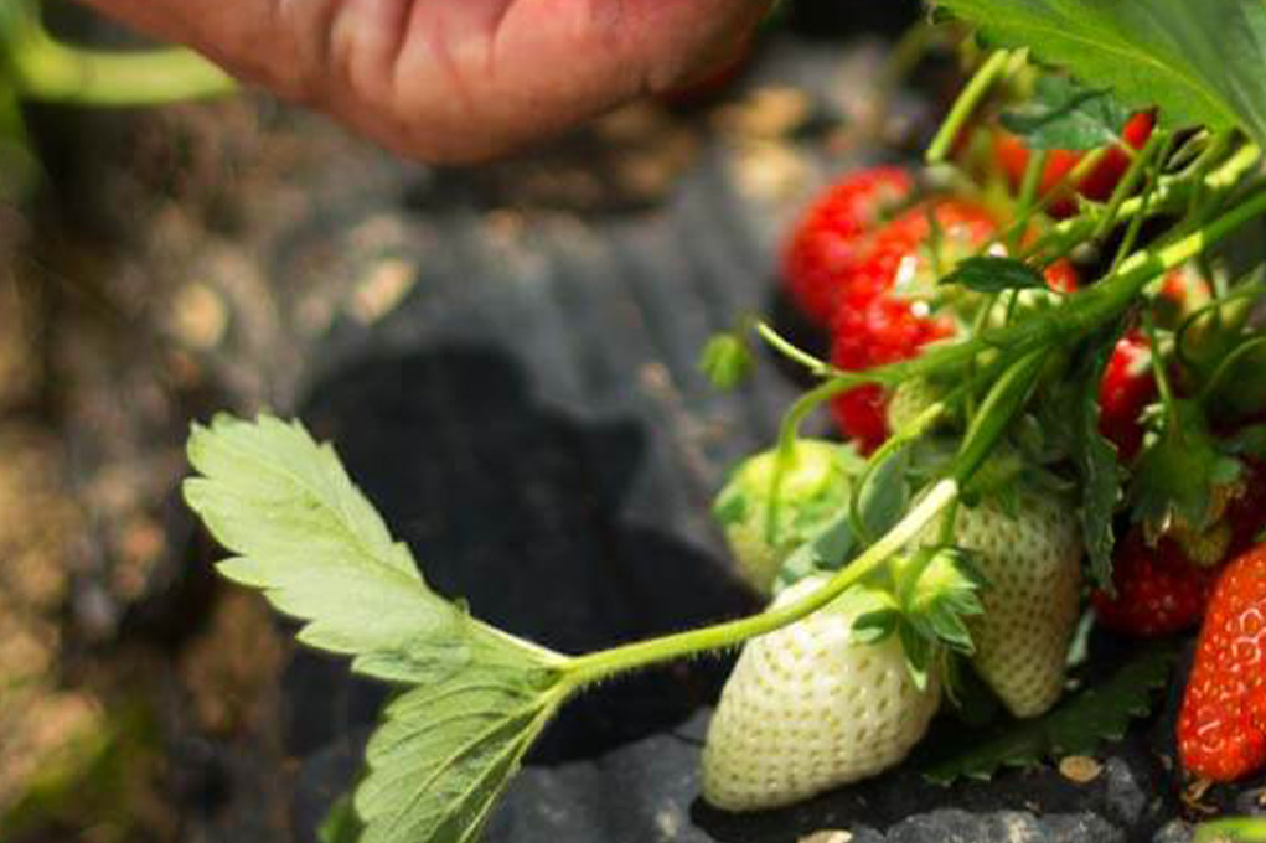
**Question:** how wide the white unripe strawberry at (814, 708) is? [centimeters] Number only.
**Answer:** 2.9

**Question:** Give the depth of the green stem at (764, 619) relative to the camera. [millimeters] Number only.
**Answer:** 530

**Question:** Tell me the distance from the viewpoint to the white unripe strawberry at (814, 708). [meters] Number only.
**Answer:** 0.552

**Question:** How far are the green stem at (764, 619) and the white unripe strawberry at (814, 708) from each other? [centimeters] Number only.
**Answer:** 2.8

